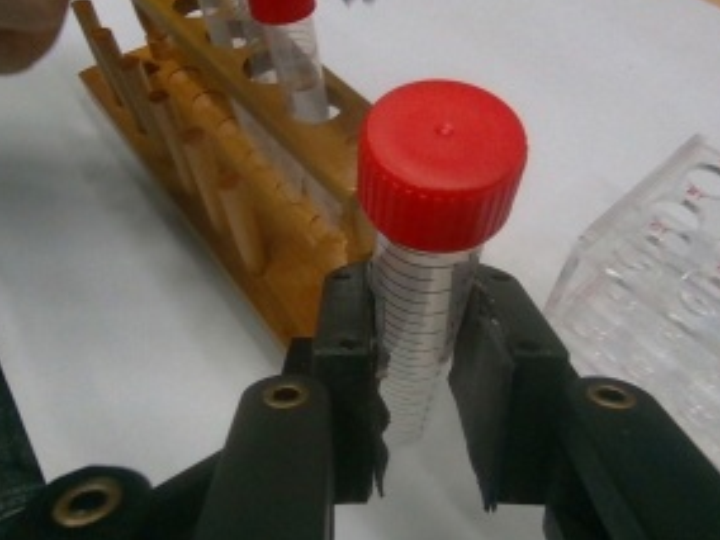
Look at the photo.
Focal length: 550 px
For the spot at pixel 599,485 and the spot at pixel 713,82, which is farther from the camera?
the spot at pixel 713,82
the camera and the spot at pixel 604,120 more than 9 inches apart?
yes
Say the depth of the spot at pixel 368,74. In inches, please. Round it.
about 14 inches
